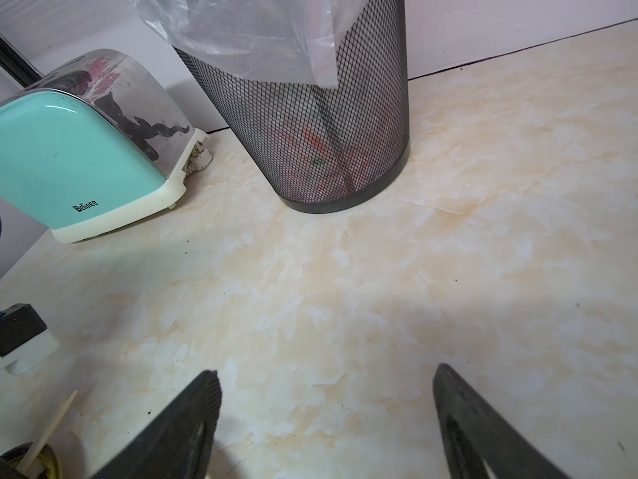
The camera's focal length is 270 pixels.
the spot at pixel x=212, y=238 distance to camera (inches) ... 14.2
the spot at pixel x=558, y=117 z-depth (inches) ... 10.7
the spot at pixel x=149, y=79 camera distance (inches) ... 16.6
